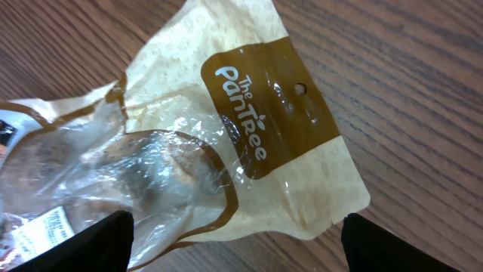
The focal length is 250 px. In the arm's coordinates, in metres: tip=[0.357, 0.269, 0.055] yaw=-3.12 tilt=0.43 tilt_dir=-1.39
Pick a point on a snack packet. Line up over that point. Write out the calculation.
Snack packet: at (198, 146)
Spot straight below the gripper: (244, 197)
Error right in the picture: about -0.025 m
Error up in the picture: about 0.028 m
Picture right, in the arm's axes = (cos(yaw), sin(yaw)) = (cos(-3.12), sin(-3.12)) = (-1.000, -0.022)
Picture up, in the arm's axes = (-sin(yaw), cos(yaw)) = (0.022, -1.000)
Move = error right * picture right + error up * picture up = -0.025 * (-1.000, -0.022) + 0.028 * (0.022, -1.000) = (0.026, -0.027) m
New position = tip + move = (0.357, 0.269) + (0.026, -0.027) = (0.383, 0.242) m
Length of the move = sqrt(0.026^2 + (-0.027)^2) = 0.037 m
Lined up before the move (within 0.02 m)? 0.037 >= 0.02, so no
